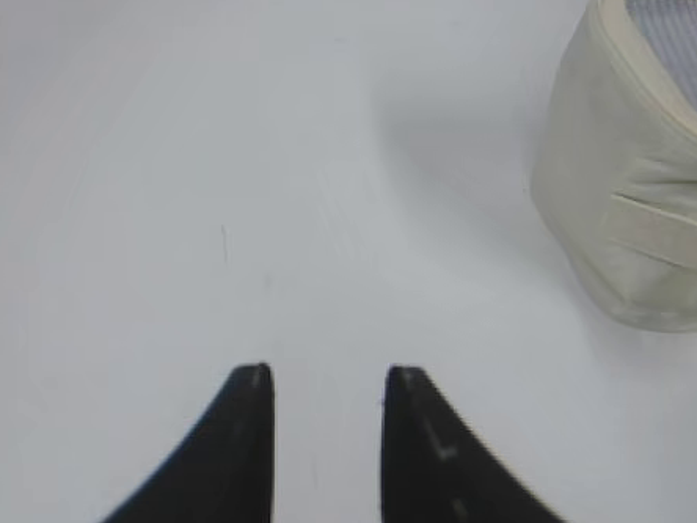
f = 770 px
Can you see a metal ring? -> no
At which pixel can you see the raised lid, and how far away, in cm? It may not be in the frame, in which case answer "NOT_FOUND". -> NOT_FOUND
